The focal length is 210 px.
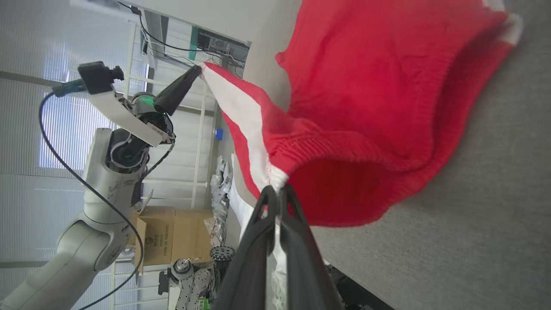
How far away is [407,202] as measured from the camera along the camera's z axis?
0.16 metres

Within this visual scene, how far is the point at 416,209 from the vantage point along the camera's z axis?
0.16 metres

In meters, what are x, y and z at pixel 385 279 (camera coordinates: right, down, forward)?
(0.095, 0.092, 0.179)

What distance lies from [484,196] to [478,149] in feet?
0.09

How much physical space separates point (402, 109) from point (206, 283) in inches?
78.19

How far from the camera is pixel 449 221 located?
137 mm

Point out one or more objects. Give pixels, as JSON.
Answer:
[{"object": "waistband", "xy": [344, 151]}]

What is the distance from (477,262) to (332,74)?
0.648ft

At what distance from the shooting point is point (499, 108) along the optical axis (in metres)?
0.11

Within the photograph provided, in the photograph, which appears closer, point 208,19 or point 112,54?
point 208,19

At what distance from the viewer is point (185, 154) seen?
2.36 meters

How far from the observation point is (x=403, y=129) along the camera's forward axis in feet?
0.50

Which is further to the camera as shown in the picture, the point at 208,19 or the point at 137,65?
the point at 137,65

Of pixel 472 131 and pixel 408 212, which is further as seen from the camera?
pixel 408 212

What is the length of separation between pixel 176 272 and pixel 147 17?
183.4 centimetres

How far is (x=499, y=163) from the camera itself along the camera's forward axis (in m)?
0.11

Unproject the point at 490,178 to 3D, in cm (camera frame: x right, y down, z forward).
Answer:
(12.3, 0.4, 11.7)

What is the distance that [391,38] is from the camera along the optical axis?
163 millimetres
